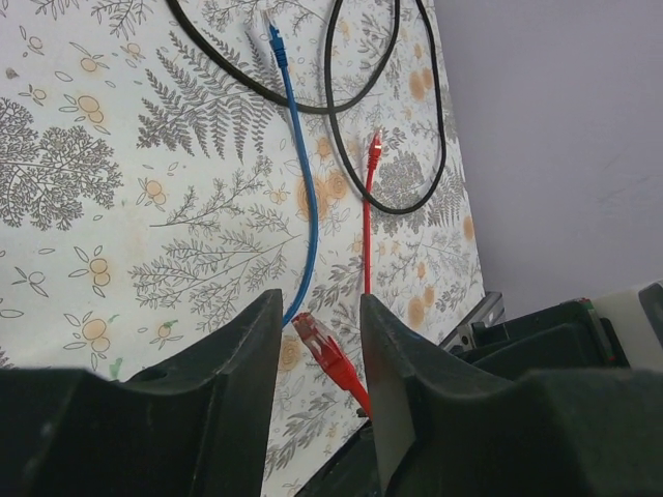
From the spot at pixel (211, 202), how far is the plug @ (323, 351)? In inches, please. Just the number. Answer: 7.0
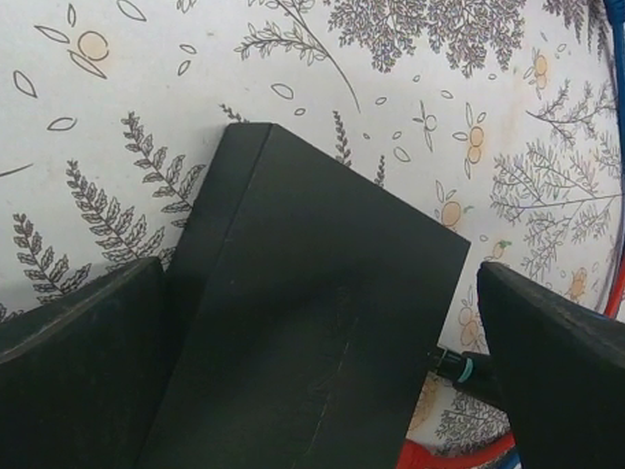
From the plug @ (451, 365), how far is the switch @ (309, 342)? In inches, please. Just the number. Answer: 3.5
